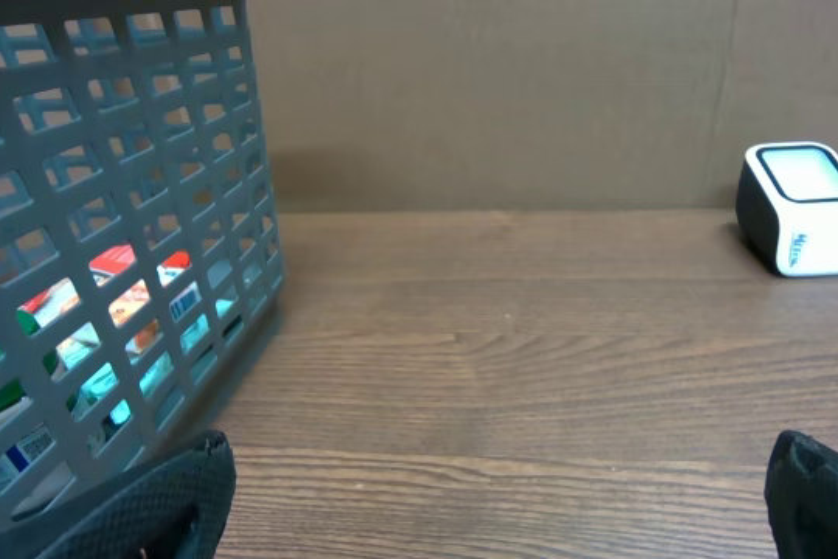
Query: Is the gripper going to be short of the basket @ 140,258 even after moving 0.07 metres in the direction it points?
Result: yep
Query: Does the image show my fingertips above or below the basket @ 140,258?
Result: below
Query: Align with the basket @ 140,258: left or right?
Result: left
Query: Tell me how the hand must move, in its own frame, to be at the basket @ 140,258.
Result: 0.181 metres to the left, 0.031 metres down, 0.165 metres forward
